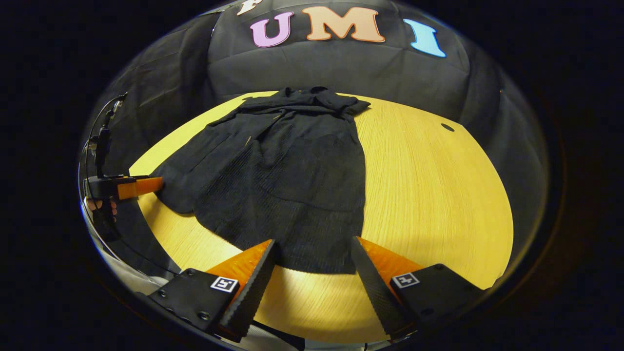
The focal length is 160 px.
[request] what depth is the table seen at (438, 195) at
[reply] about 18.2 centimetres
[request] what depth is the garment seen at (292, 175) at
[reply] about 21.9 centimetres
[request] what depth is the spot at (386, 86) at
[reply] about 46.9 centimetres
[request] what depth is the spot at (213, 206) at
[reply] about 18.4 centimetres
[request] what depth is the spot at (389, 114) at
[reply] about 37.8 centimetres
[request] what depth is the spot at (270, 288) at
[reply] about 12.3 centimetres
